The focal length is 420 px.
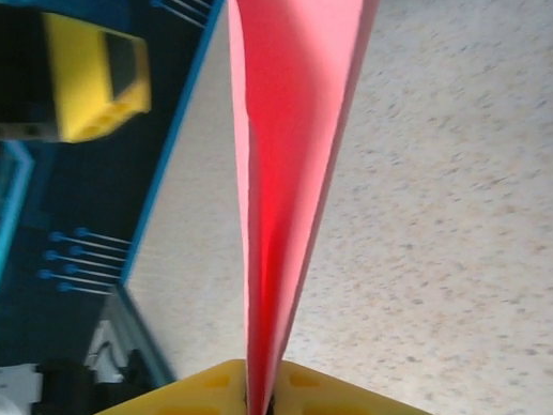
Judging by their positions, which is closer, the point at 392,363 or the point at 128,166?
the point at 392,363

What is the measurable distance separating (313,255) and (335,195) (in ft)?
0.18

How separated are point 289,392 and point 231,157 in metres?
0.48

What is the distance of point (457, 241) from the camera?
267 millimetres

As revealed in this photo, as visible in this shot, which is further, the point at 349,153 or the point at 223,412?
the point at 349,153

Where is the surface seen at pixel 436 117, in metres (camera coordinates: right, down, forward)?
(0.113, -0.064, 0.305)

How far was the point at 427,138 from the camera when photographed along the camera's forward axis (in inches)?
12.05

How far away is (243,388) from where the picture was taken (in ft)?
0.24

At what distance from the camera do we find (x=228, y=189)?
20.61 inches

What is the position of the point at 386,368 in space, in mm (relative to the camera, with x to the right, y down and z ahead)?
(74, 108, 280)

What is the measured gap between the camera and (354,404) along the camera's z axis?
2.75 inches

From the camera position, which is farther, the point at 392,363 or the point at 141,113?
the point at 141,113

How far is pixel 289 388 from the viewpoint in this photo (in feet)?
0.24

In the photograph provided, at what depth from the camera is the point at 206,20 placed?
0.78 m

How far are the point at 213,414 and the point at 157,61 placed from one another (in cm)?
77.5

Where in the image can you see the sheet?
[293, 125]

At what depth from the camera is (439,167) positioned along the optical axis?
29.2cm

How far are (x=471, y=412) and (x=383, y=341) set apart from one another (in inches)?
2.73
